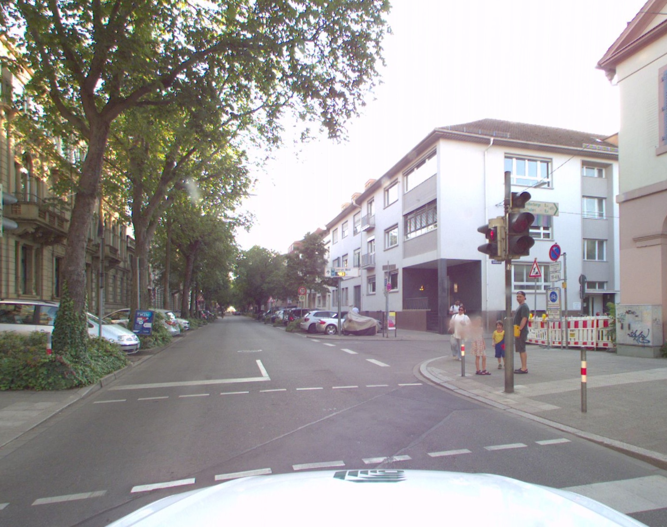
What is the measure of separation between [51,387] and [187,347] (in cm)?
934

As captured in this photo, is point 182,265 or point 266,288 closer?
point 182,265

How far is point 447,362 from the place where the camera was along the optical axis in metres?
11.1

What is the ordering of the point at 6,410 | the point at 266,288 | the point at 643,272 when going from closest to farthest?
1. the point at 6,410
2. the point at 643,272
3. the point at 266,288

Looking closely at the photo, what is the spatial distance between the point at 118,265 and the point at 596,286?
36363 millimetres

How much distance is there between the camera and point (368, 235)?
3549cm

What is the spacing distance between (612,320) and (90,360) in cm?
1409

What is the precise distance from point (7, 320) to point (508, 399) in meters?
12.9

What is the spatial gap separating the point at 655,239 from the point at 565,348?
178 inches

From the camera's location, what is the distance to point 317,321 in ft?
88.7

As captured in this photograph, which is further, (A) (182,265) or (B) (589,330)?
(A) (182,265)

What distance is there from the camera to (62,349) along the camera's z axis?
924 centimetres

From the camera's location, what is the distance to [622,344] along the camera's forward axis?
1142cm

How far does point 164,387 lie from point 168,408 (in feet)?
6.35

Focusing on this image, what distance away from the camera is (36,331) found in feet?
39.0

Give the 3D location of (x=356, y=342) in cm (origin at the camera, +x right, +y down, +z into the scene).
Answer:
(102, 327, 1763)

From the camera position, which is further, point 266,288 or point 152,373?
point 266,288

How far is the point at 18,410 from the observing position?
6569mm

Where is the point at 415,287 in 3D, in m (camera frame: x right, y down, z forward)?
(5.50, 1.60, 28.19)

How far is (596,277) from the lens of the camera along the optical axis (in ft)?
83.5

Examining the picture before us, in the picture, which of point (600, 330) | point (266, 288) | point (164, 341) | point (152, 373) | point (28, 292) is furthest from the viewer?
point (266, 288)

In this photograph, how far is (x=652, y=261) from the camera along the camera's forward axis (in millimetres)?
11212

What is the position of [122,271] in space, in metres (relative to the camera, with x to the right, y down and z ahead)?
(-17.92, 0.83, 38.51)
